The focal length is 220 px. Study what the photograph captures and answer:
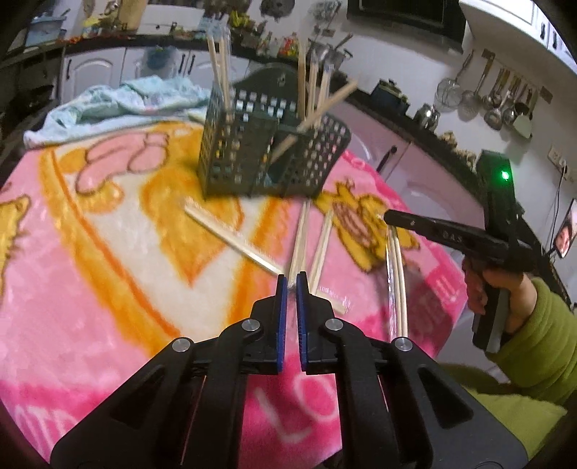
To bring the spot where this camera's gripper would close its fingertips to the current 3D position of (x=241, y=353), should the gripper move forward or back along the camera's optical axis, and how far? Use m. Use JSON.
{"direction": "back", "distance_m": 0.065}

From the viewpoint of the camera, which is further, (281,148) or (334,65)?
(334,65)

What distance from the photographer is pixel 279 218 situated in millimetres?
264

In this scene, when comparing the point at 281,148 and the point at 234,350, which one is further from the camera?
the point at 281,148

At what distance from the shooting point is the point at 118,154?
9.18 inches

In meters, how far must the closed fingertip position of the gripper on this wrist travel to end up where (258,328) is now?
0.06

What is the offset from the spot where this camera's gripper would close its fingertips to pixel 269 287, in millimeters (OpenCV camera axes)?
(-16, 16, 60)

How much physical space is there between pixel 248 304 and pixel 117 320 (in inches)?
4.21

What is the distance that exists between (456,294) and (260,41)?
2.03m

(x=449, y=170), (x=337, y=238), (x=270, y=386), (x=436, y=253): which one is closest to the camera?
(x=270, y=386)

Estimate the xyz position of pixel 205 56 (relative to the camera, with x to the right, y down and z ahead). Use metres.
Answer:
(-0.497, -1.043, 0.971)

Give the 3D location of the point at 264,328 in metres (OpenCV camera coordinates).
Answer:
(-0.009, 0.039, 0.081)

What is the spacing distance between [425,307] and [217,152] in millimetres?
321

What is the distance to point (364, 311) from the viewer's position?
0.21 metres

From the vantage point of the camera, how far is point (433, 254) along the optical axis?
1.207ft

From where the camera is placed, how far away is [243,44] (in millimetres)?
1295

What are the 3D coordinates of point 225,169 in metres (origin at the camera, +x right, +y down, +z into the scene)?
(-0.067, -0.065, 0.229)

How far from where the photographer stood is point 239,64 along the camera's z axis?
3.649 feet

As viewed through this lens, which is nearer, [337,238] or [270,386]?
[270,386]

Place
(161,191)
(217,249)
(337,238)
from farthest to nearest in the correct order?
(337,238), (161,191), (217,249)

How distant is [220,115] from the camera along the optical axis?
0.18 m

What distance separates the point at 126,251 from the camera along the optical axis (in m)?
0.15

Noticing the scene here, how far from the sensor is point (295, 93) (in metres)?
0.26

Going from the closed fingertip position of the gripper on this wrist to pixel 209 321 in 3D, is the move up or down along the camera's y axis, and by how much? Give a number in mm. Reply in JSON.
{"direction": "down", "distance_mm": 34}

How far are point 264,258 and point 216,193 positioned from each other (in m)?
0.10

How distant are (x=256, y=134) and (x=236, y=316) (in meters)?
0.17

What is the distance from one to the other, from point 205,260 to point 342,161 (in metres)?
0.43
